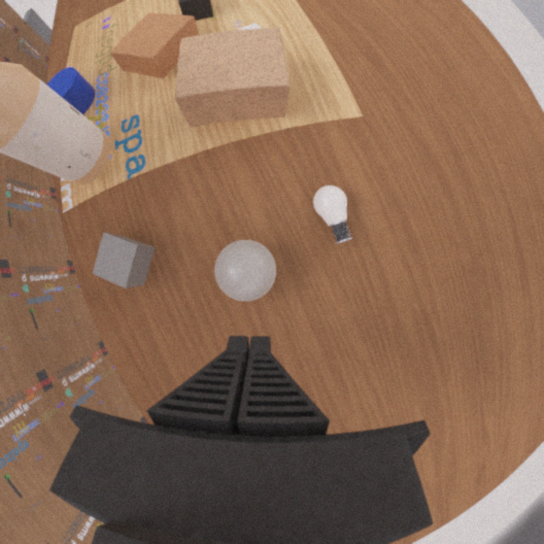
- How far ahead, along the approach direction, is the cube at (122, 260) from the gripper fingers (m)? Digits only.
= 0.062
- What's the left-right separation from the fingertips to the ball (m)?
= 0.007 to the left
- I need to point straight at the box at (153, 44). How much left/right, how much up/down (m)?
= 0.094 to the left and 0.190 up
- Would moving the gripper 0.02 m in its pointing direction leave it still before the ball?
= yes
- Determine how far the end effector tips are from the bottle. Answer in m. Digits only.
= 0.180
- what's the forward distance to the cylinder from the fingertips along the tool axis
Answer in m. Digits only.
= 0.116
- Q: lateral offset of pixel (286, 182) from the end effector's fingertips. Answer in m.
= 0.018 to the right
